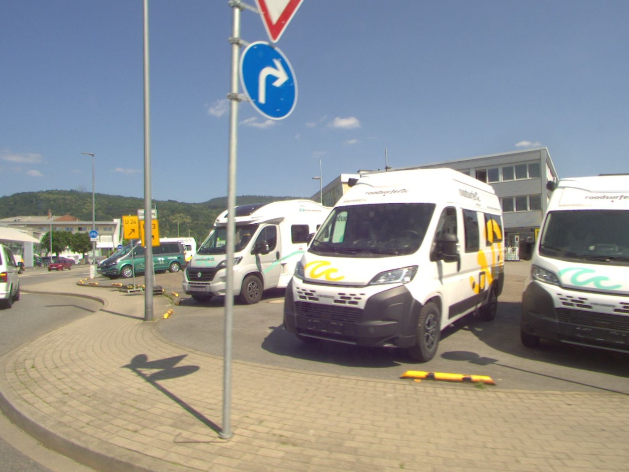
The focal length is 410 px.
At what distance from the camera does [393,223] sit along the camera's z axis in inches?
330

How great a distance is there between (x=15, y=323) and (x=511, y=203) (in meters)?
49.4

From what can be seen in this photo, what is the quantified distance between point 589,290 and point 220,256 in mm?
8196

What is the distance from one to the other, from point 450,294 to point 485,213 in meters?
2.47

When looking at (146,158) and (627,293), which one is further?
(146,158)

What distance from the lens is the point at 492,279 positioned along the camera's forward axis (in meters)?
7.57

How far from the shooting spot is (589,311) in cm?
486

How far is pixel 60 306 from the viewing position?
43.4 feet

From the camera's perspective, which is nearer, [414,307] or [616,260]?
[414,307]

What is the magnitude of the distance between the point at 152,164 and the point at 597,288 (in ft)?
27.3

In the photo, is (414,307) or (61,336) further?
(61,336)

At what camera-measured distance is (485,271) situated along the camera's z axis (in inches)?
285

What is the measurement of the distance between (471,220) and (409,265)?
8.76ft

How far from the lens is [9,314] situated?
37.6 ft

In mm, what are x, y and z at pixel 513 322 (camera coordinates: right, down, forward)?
(3897, 1631, 7839)

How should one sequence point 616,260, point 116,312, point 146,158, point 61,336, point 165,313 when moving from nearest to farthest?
point 616,260 < point 61,336 < point 146,158 < point 165,313 < point 116,312

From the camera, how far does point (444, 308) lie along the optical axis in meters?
5.47

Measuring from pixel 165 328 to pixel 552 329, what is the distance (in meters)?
6.29

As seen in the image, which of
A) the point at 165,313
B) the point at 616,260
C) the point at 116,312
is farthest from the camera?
the point at 116,312

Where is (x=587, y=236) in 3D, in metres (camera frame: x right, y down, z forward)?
(4.55, 0.01, 6.66)

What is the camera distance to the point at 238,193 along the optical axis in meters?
3.35

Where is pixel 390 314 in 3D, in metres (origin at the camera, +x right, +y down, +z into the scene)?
(0.87, 0.86, 4.68)

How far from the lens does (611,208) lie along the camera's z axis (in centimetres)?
587
